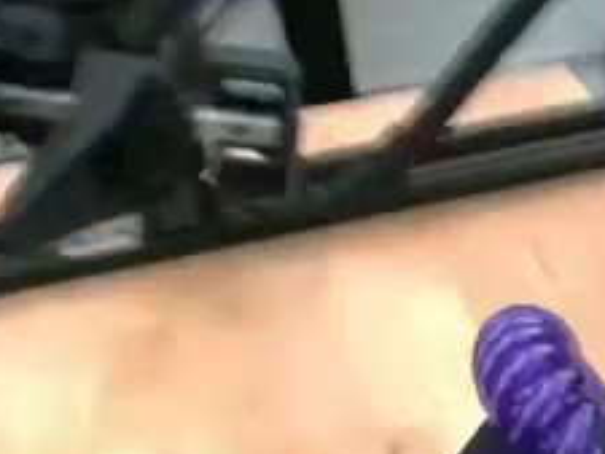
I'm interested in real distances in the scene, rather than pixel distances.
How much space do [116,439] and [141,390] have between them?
0.036 meters

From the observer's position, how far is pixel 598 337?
51.1 cm

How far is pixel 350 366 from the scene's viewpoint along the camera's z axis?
1.738ft

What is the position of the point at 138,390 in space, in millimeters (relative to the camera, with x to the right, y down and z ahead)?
(-96, 99, 545)

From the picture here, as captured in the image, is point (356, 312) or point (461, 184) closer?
point (356, 312)

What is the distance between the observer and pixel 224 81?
32.9cm

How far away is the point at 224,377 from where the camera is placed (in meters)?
0.540

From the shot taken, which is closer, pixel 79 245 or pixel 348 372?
pixel 348 372

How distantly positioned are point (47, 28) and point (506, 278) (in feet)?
1.118

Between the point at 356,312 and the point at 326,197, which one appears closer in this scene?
the point at 356,312

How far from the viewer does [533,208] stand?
627 mm

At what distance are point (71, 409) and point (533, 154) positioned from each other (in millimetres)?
373

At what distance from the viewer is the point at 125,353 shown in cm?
57.3

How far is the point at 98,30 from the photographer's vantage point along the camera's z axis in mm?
333

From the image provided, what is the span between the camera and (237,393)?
0.528m

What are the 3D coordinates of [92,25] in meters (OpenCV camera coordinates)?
(-0.073, -0.072, 0.334)

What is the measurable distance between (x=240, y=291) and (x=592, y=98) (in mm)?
343

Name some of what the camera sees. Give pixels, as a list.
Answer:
- ring (544,406)
